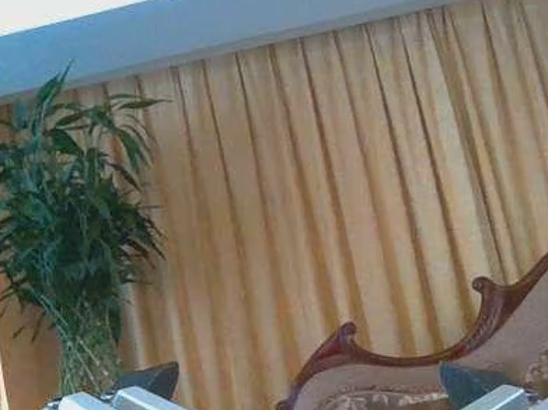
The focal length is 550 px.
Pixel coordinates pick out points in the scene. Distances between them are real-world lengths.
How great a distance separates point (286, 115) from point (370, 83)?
18.09 inches

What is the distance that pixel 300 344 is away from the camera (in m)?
2.708

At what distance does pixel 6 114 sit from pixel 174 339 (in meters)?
1.503

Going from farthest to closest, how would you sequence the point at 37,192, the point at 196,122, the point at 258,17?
the point at 196,122
the point at 258,17
the point at 37,192

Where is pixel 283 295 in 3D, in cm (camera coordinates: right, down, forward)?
(5.0, 45.9, 275.1)

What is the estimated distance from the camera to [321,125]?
9.388 ft

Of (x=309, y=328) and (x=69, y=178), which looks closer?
(x=69, y=178)

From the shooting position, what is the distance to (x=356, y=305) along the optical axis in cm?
270.2

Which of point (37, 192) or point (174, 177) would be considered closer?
point (37, 192)

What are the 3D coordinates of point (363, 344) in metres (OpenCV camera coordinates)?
(0.437, 0.682, 2.639)

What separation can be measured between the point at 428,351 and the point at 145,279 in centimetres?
146.1

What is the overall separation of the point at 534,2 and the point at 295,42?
124.3cm

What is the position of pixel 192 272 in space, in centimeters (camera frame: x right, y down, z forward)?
(-41.4, 34.5, 281.1)

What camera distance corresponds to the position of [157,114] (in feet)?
9.637

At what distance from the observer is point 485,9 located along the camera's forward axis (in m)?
2.890

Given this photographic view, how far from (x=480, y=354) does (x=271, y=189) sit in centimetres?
128.6

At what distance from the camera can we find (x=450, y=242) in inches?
105.42

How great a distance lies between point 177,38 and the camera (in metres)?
2.566

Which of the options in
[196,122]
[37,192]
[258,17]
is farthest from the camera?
[196,122]

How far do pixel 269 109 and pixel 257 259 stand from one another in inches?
30.65

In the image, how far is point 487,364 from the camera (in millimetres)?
1985

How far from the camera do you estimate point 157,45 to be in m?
2.610

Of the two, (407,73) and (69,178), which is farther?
(407,73)
